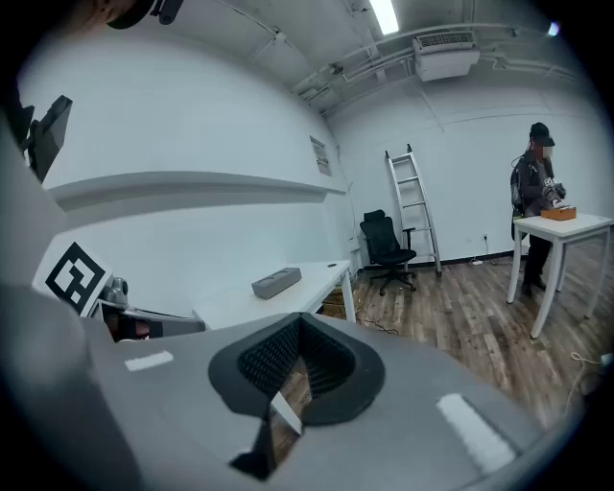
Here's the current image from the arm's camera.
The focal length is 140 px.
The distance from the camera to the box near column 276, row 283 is 69 centimeters.
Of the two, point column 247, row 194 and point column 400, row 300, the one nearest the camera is point column 247, row 194.
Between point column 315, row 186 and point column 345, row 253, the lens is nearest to point column 315, row 186.
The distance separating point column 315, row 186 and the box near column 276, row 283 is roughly 135 centimeters.
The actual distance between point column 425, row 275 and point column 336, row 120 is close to 318 centimeters.
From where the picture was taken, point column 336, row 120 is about 233 centimeters away.
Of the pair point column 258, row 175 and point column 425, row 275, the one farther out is point column 425, row 275.
